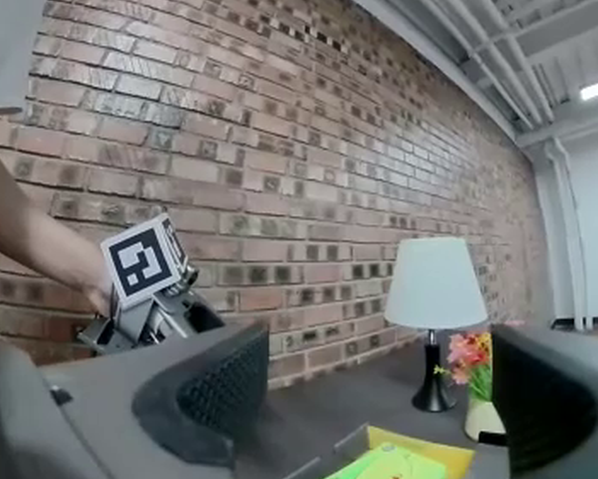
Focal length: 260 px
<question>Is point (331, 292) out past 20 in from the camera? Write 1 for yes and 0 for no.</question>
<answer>1</answer>
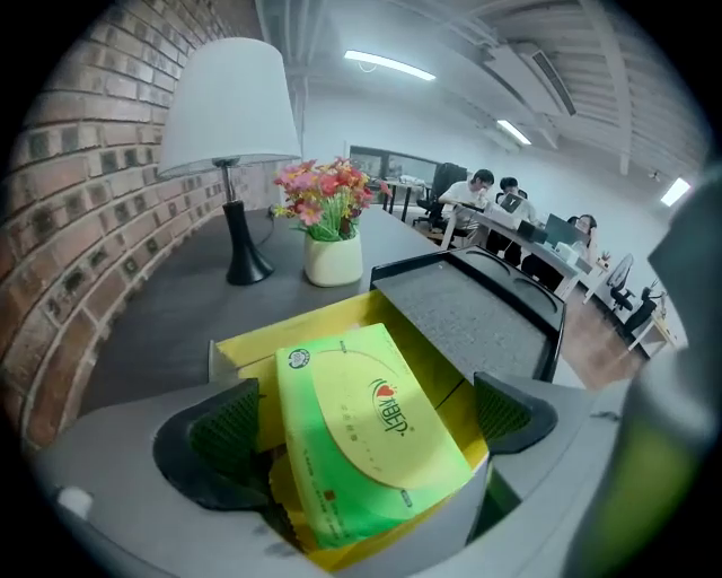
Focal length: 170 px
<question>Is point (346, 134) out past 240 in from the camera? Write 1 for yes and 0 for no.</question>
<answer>0</answer>
